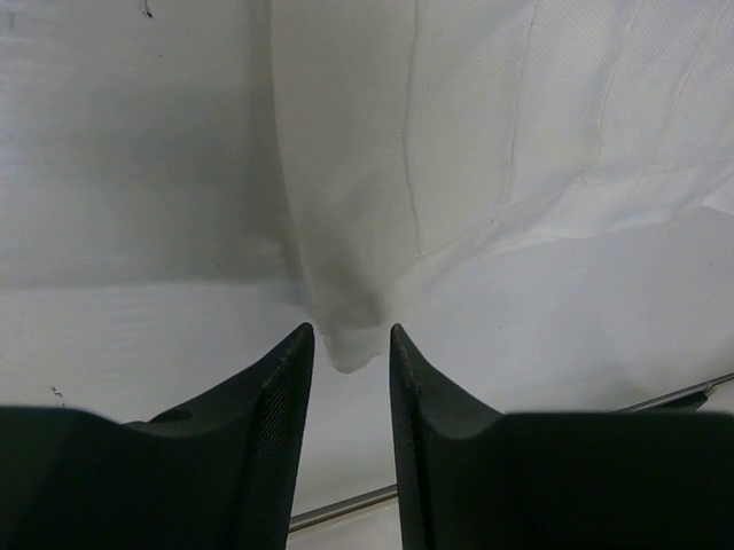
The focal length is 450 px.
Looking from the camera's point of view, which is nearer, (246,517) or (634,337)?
(246,517)

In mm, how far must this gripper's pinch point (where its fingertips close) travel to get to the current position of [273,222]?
42

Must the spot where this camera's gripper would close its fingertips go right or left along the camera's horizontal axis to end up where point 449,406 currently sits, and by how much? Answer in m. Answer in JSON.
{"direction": "right", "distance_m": 0.021}

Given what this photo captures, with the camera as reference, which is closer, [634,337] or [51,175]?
[51,175]

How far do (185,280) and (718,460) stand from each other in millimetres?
142

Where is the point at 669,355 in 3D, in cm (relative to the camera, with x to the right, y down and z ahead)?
(27.5, 7.2, 40.3)

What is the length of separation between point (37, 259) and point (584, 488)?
0.462ft

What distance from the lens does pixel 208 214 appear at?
0.435 feet

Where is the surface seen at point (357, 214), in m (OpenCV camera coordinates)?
(-0.004, -0.021, 0.153)

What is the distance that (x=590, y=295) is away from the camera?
0.261 meters

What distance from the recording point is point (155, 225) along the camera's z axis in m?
0.128

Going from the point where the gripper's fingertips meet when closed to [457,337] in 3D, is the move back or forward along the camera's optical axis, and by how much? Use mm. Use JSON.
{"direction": "forward", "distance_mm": 84}

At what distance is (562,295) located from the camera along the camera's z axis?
9.77 inches

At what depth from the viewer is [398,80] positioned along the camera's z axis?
127 millimetres

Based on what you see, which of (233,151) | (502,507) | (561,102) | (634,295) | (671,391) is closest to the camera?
(502,507)

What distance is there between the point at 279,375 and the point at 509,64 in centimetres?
11.5

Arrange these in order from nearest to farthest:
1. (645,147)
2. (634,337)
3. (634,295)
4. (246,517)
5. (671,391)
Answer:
1. (246,517)
2. (645,147)
3. (634,295)
4. (634,337)
5. (671,391)

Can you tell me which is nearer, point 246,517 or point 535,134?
point 246,517

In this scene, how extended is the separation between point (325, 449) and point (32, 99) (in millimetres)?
218

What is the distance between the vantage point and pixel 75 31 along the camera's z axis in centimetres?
9.3

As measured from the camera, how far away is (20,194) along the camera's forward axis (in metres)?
0.109

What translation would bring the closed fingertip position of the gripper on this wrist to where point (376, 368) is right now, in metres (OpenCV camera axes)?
(0.010, 0.029, 0.072)

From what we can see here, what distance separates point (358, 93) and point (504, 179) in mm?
72

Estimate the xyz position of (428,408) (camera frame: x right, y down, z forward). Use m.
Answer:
(0.011, 0.023, 0.079)

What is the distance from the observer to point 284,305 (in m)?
0.169

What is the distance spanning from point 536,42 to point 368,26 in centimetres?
5.6

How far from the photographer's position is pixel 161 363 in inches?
6.48
